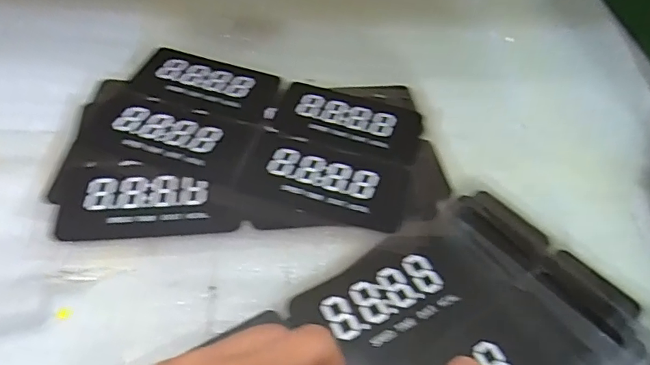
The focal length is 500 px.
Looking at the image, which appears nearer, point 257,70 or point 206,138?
point 206,138

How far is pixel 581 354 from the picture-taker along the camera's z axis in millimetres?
279

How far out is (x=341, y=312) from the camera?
0.28m

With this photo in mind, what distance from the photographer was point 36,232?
11.66 inches

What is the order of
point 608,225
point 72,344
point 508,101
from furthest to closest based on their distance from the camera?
point 508,101
point 608,225
point 72,344

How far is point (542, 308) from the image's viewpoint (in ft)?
0.96

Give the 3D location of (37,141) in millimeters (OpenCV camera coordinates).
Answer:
(-195, -28, 343)

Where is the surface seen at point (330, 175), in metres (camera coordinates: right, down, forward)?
(0.004, -0.005, 0.345)

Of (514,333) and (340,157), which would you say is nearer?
(514,333)

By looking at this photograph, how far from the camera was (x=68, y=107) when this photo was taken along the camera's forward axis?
0.36m

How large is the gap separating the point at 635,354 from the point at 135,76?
0.38 metres

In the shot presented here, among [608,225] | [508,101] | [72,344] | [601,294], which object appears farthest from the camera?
[508,101]

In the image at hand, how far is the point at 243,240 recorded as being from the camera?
310mm

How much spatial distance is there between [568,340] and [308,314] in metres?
0.15

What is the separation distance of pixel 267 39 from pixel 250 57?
26mm

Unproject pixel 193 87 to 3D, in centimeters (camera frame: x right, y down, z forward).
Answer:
(-10.2, -7.3, 38.9)

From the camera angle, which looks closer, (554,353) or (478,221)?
(554,353)

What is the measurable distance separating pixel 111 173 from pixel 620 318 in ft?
1.06

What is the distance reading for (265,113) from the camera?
14.86 inches

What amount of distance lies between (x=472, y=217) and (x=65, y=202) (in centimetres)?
25.8

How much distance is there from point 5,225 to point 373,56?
0.969 feet

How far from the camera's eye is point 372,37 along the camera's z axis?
0.44 metres

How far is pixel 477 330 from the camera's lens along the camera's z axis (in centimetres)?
28.0
